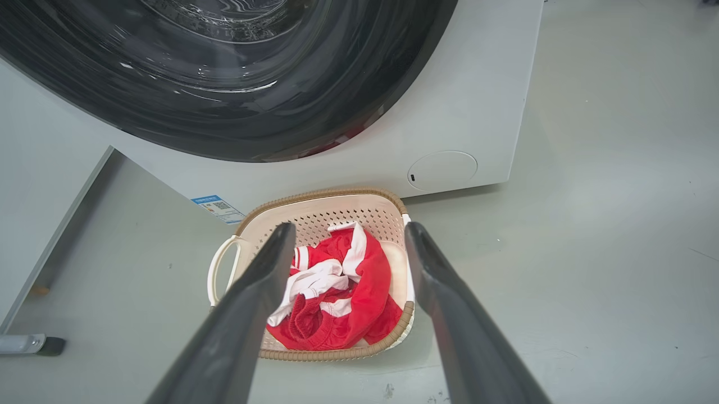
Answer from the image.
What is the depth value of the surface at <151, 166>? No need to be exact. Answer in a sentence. From the viewpoint of this photo, the surface at <151, 166> is 49 centimetres away.
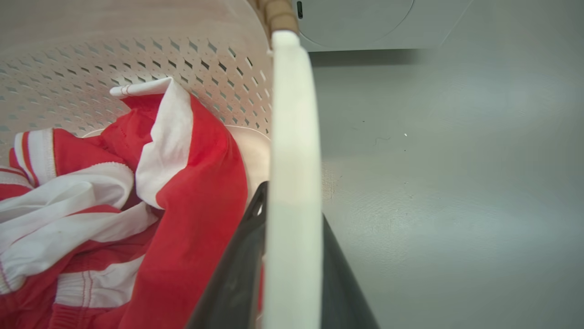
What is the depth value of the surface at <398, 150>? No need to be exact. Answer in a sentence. From the viewpoint of this photo, the surface at <398, 150> is 20 centimetres away.
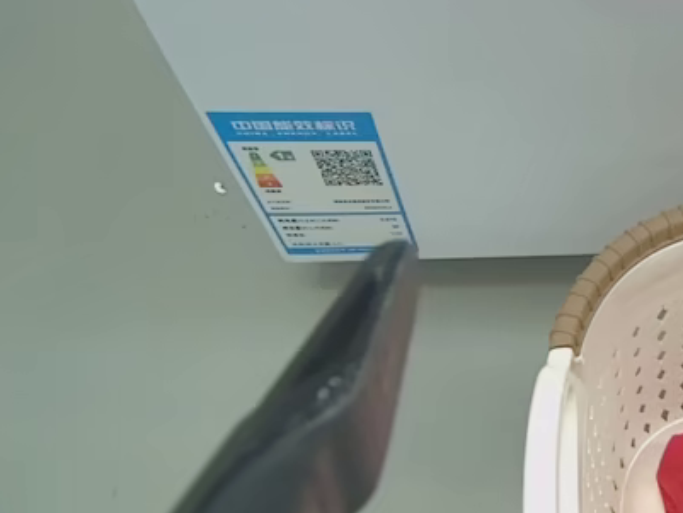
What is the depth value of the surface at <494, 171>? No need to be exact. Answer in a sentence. From the viewpoint of this photo, the surface at <494, 171> is 37 centimetres away.
